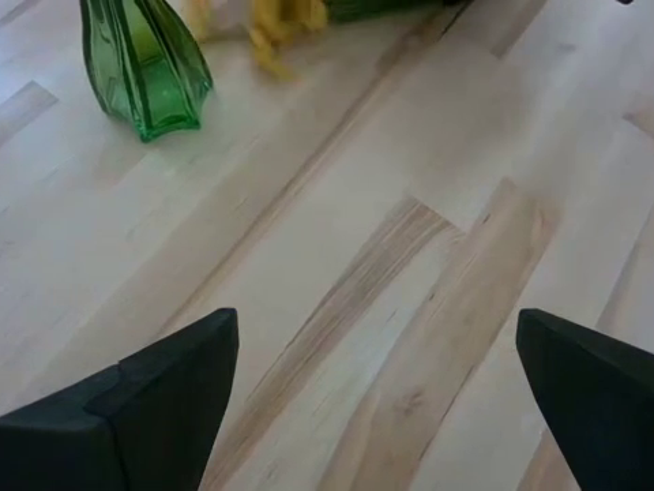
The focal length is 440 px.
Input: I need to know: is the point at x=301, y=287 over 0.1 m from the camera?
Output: Yes.
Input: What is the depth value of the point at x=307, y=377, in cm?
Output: The camera is 22.0 cm from the point at x=307, y=377.
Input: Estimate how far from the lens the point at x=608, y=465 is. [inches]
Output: Depth: 2.9 in.
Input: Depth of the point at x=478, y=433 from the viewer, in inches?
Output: Its depth is about 8.5 in.
